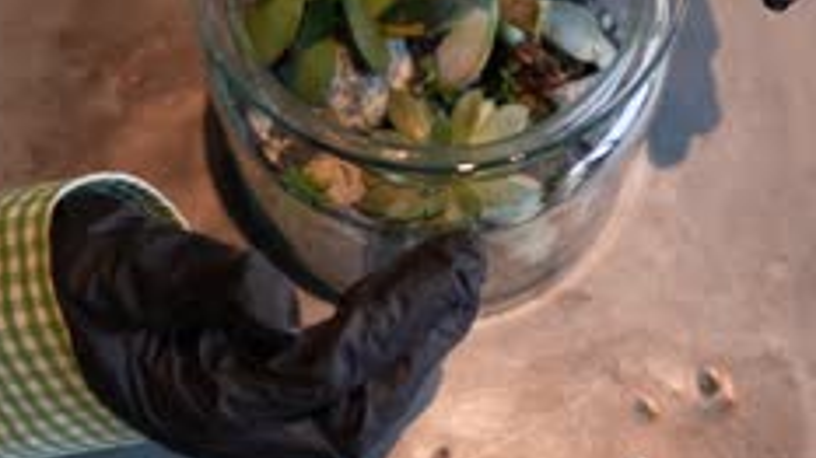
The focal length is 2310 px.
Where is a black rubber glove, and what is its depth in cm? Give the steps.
Position in the image: (246, 337)
Endpoints: (61, 309), (436, 365)
Span in pixels = √((436 - 61)² + (365 - 309)²) = 379 px
True span ≈ 12.6 cm
Depth = focal length · true span / span in pixels = 2310 · 12.6 / 379 = 76.8 cm
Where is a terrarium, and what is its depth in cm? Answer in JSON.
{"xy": [415, 26], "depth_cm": 85.6}
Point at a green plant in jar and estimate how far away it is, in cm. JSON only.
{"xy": [411, 15], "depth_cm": 85.8}
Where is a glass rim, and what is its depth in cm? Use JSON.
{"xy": [369, 141], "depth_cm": 82.9}
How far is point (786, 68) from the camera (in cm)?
95.6
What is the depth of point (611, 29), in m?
0.876
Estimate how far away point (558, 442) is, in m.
0.884
